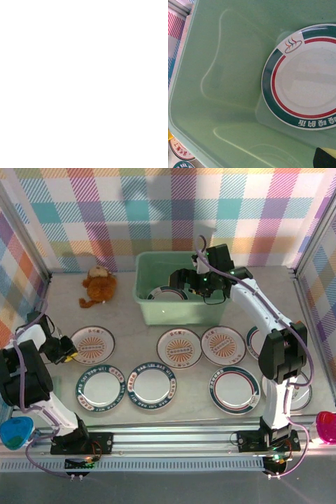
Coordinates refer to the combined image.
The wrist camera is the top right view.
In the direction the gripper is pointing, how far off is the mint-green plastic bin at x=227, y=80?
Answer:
0.193 meters.
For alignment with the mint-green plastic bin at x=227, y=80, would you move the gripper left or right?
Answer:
Left.
